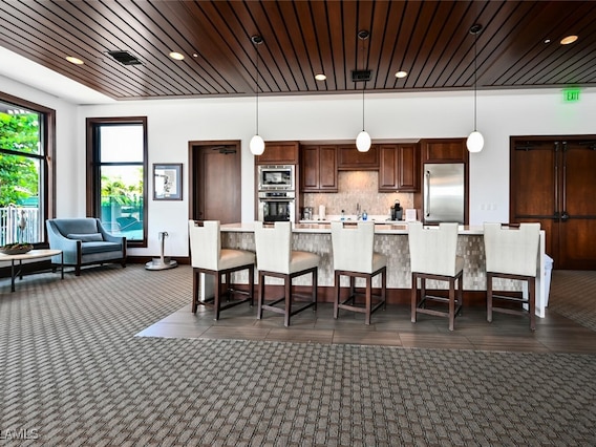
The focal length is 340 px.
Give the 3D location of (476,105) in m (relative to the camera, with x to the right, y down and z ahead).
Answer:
(3.27, -2.16, 6.10)

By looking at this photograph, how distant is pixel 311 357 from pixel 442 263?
1.49m

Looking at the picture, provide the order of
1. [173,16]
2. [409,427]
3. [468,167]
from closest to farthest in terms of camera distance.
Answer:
[409,427]
[173,16]
[468,167]

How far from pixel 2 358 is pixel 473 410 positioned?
10.6 ft

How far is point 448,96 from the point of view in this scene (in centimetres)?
603

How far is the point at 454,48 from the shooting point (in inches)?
148

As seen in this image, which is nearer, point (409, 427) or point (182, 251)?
point (409, 427)

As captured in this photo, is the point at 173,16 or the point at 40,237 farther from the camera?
the point at 40,237

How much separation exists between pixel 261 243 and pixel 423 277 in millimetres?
1596

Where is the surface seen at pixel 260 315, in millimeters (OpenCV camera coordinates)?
(-379, 936, 3423)

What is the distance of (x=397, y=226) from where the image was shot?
13.0 ft

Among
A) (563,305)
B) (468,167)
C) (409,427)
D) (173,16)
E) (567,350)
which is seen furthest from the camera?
(468,167)

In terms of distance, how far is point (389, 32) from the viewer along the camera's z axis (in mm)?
3421

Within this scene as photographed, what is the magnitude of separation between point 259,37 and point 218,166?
3.69m

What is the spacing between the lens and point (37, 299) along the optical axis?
4.21 metres

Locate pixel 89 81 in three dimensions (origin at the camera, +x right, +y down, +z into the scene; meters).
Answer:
(-3.10, -2.11, 5.03)

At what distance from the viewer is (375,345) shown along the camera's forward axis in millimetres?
2744

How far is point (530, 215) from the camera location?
6.15 m

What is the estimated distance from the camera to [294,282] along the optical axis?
407 centimetres

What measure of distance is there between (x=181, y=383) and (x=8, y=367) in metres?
1.28

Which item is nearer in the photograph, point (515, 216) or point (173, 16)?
point (173, 16)

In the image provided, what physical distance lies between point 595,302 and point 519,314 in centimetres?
166

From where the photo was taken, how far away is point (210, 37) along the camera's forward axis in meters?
3.60
